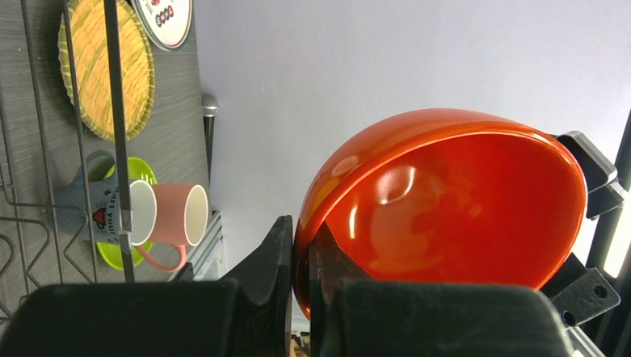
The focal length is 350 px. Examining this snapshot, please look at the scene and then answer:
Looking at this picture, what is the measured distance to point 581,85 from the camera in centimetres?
73.5

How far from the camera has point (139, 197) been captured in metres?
0.365

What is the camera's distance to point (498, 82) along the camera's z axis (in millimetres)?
744

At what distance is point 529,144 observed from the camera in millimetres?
127

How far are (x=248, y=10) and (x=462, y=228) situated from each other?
70.0cm

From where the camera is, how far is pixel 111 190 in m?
0.334

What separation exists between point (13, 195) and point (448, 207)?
0.353m

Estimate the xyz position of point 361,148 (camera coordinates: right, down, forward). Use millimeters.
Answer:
(16, -10, 119)

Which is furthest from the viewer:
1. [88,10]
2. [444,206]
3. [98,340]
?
[88,10]

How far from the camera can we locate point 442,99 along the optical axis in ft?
2.503

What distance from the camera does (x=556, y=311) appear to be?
3.3 centimetres

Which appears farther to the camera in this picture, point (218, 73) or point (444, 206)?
point (218, 73)

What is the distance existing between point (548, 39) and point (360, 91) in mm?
385

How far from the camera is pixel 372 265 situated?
17.5 centimetres

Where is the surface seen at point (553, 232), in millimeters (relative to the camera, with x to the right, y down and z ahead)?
(97, 22, 145)

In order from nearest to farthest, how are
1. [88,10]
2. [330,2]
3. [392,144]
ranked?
[392,144] < [88,10] < [330,2]

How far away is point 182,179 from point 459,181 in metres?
0.600

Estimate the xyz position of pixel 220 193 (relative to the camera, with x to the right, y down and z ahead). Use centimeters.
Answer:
(-23.9, 3.8, 87.5)

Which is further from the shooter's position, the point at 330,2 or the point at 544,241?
the point at 330,2

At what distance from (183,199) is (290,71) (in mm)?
433

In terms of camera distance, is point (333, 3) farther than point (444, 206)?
Yes

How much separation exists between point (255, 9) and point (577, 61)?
669 millimetres

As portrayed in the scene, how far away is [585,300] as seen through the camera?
21.4 centimetres
